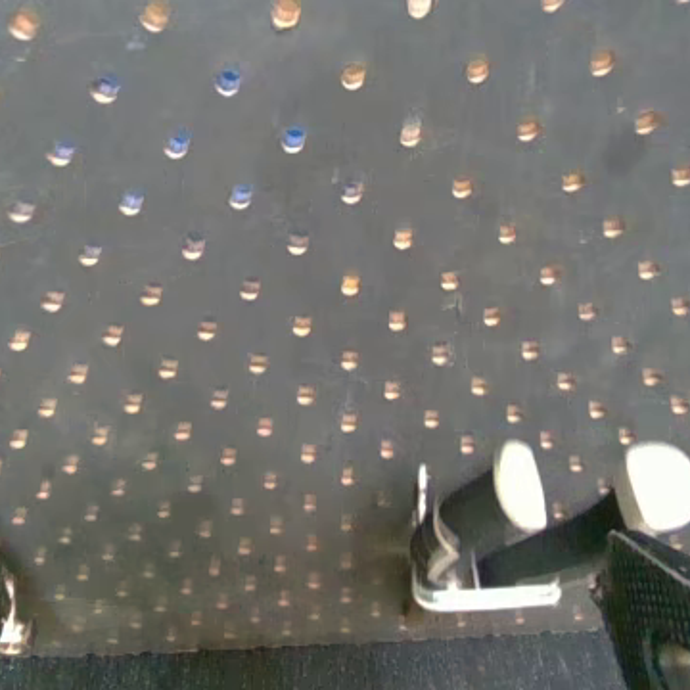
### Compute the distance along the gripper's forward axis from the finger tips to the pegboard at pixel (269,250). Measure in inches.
2.9

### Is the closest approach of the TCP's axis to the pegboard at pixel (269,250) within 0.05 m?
Yes.

